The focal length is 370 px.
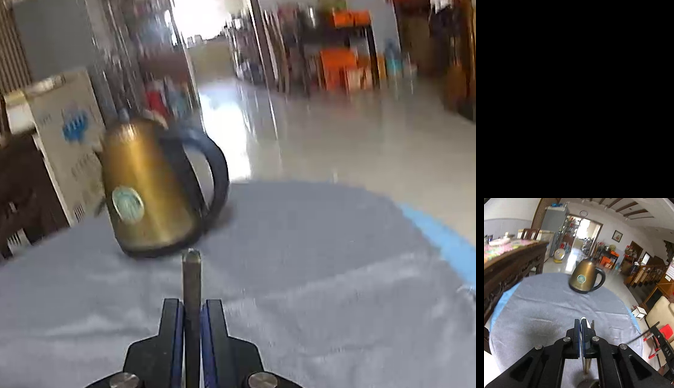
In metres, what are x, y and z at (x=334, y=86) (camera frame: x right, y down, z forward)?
(1.131, -1.228, 4.057)

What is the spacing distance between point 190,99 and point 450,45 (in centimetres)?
302.8

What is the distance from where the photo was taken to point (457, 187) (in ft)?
5.774

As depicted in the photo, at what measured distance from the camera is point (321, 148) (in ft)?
8.371

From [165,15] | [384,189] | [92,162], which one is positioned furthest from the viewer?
[165,15]

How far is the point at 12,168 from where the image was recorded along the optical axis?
822mm

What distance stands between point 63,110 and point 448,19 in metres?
2.904

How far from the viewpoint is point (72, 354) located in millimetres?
402

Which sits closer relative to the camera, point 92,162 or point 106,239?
point 106,239

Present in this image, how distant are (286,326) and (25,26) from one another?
123.28 inches

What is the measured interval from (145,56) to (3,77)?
228.0 centimetres

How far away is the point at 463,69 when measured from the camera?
2.582 meters

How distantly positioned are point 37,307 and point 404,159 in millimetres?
2197

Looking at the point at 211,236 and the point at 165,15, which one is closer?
the point at 211,236

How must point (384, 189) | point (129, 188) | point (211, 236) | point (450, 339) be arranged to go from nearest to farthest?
point (450, 339) < point (129, 188) < point (211, 236) < point (384, 189)

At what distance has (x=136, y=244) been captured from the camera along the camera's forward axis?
1.855 feet

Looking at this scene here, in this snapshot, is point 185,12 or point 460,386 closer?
point 460,386

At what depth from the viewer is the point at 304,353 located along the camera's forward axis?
0.362m

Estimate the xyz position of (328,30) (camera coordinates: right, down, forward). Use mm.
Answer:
(1031, -1766, 3716)

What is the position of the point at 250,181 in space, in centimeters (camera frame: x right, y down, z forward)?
(2.7, -2.6, 78.2)

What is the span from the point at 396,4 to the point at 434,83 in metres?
1.240

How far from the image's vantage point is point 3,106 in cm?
122.7

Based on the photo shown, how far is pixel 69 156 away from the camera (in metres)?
1.969
